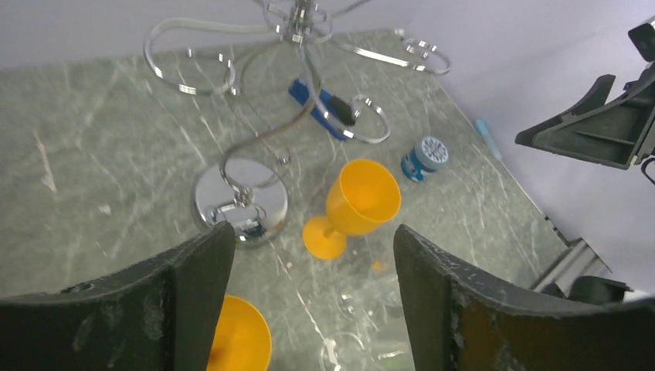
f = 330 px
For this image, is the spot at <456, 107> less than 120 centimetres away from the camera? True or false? True
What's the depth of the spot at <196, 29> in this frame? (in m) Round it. 0.61
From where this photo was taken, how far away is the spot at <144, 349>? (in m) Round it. 0.08
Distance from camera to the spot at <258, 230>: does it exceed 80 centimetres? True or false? False
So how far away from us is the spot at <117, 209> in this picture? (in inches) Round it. 17
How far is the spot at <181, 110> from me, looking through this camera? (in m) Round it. 0.55
